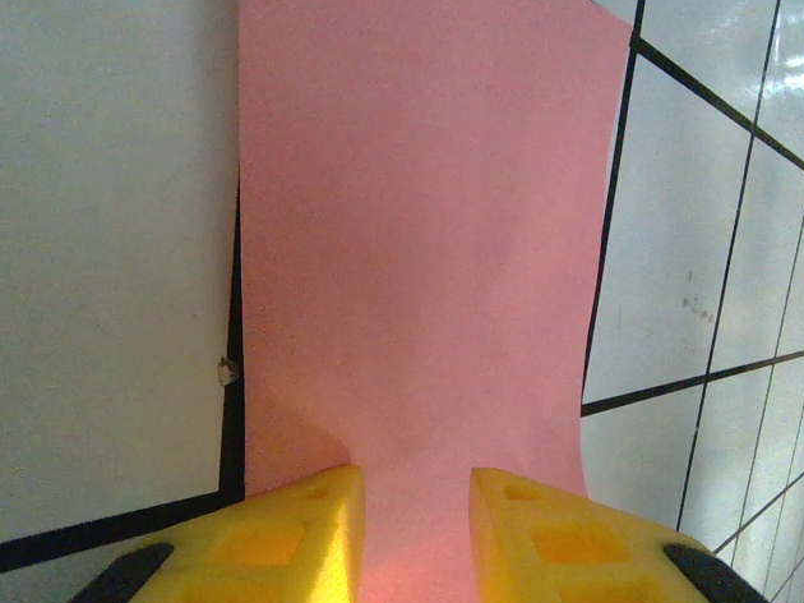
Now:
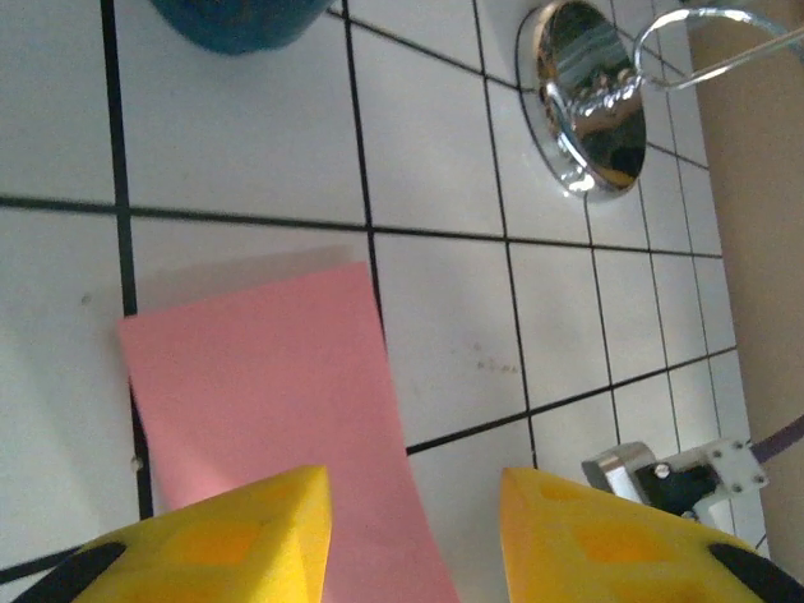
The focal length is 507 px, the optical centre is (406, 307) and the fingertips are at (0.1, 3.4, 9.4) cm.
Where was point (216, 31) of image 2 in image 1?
out of view
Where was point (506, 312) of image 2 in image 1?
[725, 239]
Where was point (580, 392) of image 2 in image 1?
[749, 362]
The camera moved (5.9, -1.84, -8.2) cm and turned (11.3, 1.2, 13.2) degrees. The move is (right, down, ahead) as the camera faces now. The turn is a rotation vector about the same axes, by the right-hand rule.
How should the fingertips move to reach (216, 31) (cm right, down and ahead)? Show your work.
Same point in image 1: out of view, so can't triangulate
Depth ≈ 16.9 cm
Right of the camera = (x - centre x) × depth / focal length = (216 - 406) × 16.9 / 507 = -6.3 cm
Down from the camera = (y - centre y) × depth / focal length = (31 - 307) × 16.9 / 507 = -9.2 cm
Offset = (right, down, depth) - fingertips = (-6.3, -9.2, 16.9) - (0.1, 3.4, 9.4) = (-6.4, -12.6, 7.5) cm
Would the fingertips close on that exact spot? no
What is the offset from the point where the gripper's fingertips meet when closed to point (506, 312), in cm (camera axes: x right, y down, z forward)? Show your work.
Same point in image 1: (725, 239)
Lens distortion: small
Corrected for the turn = (725, 239) rotated by (-11.3, -1.2, -13.2) degrees = (692, 271)
Disparity in x = 692 - 506 = 186 px
Pixels from centre = 692 - 406 = 286 px
Depth = (focal length × move right - pixels from centre × move ahead) / disparity = (507 × 5.9 - 286 × (-8.2)) / 186 = (2991.3 - (-2345.2)) / 186 = 5336.5 / 186 = 28.7 cm
Right of the camera = (x - centre x) × depth / focal length = (506 - 406) × 28.7 / 507 = 5.7 cm
Down from the camera = (y - centre y) × depth / focal length = (312 - 307) × 28.7 / 507 = 0.3 cm
Offset = (right, down, depth) - fingertips = (5.7, 0.3, 28.7) - (0.1, 3.4, 9.4) = (5.6, -3.1, 19.3) cm
Would the fingertips close on that exact spot? no
